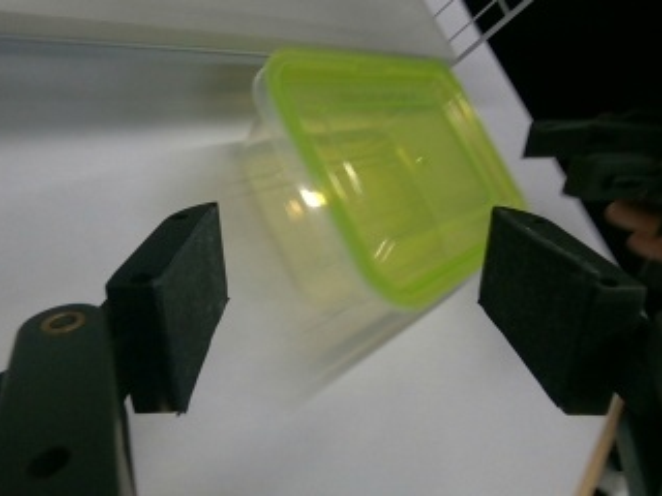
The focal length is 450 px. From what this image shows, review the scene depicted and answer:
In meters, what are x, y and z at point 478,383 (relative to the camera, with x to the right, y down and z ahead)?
(0.082, 0.075, 0.250)

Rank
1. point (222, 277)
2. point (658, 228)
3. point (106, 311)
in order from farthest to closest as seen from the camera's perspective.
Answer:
point (658, 228) > point (222, 277) > point (106, 311)

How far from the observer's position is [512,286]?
98 mm

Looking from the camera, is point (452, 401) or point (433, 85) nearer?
point (452, 401)

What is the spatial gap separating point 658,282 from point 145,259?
0.349m

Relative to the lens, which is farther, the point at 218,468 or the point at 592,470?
the point at 592,470

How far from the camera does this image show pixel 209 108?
0.202m

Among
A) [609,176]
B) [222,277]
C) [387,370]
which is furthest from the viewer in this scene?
[609,176]

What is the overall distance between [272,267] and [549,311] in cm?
12.3

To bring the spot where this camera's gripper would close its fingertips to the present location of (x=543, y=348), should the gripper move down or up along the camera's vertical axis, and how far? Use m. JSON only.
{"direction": "down", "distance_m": 0.024}

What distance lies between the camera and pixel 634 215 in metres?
0.294

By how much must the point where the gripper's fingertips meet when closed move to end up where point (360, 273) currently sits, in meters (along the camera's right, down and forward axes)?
(0.007, 0.013, 0.044)

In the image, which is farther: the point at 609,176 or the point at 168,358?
the point at 609,176

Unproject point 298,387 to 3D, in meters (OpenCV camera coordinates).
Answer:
(-0.013, 0.054, 0.175)

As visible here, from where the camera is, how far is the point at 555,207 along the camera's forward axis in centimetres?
43.4

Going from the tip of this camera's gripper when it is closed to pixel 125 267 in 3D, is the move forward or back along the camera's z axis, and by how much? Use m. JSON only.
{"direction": "back", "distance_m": 0.032}

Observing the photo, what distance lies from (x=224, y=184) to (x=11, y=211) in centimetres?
7.8

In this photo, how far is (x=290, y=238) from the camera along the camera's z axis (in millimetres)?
203

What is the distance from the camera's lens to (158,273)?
2.87 inches

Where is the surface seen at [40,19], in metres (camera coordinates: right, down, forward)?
(-0.104, -0.082, 0.157)

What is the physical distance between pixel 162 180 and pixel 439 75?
16.8 centimetres

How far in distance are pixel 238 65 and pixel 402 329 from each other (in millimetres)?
158

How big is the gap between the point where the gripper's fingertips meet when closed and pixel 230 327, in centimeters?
7.9

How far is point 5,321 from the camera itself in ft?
0.400

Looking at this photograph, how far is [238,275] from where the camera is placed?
177 mm

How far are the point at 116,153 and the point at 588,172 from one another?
23.9cm

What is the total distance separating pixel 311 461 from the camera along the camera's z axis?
0.166m
